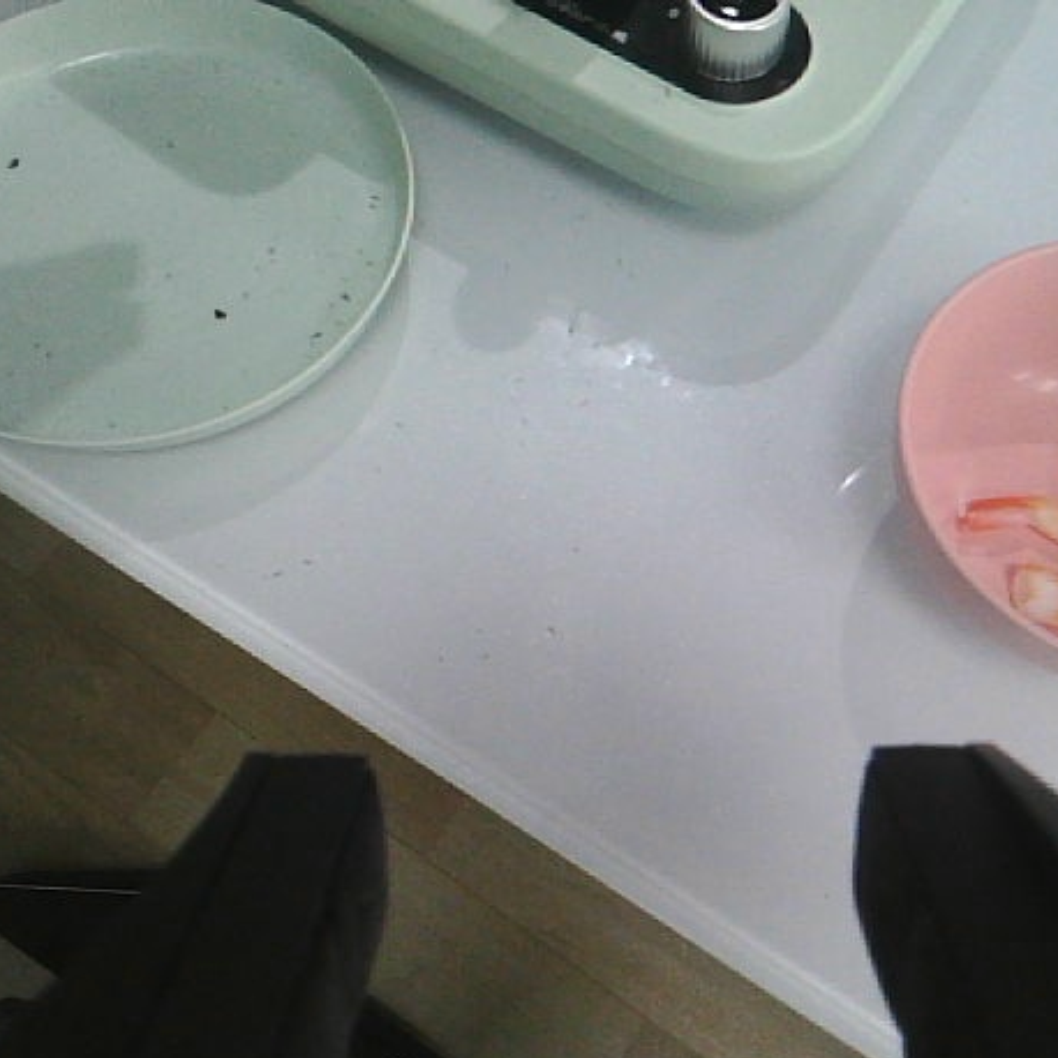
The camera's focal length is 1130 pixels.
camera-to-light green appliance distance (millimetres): 348
